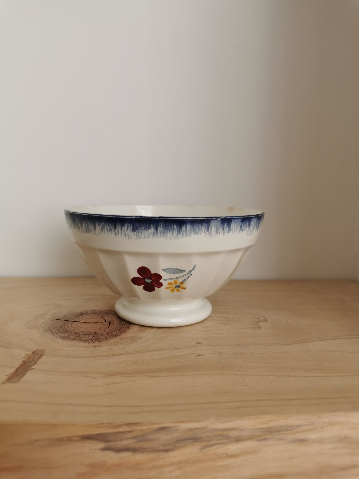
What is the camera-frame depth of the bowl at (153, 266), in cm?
29.9
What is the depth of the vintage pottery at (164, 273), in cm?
29.9
